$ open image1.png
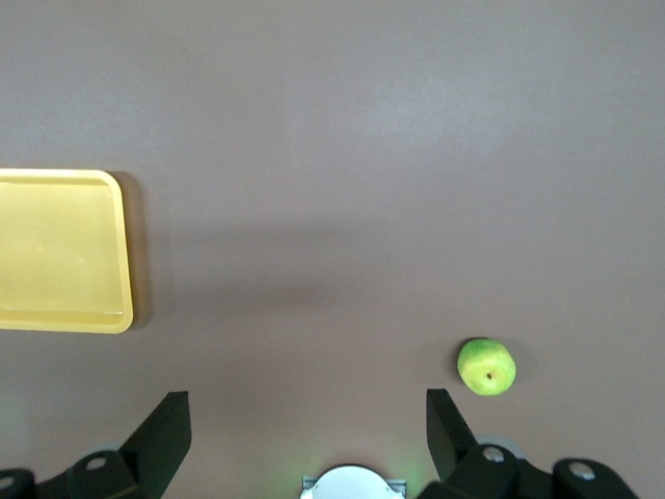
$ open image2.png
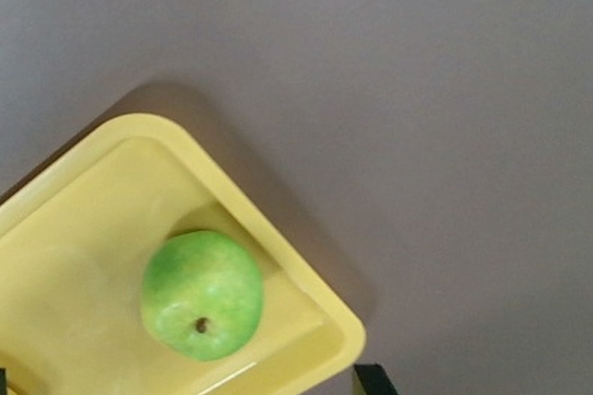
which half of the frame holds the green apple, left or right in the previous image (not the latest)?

right

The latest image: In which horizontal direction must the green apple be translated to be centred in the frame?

right

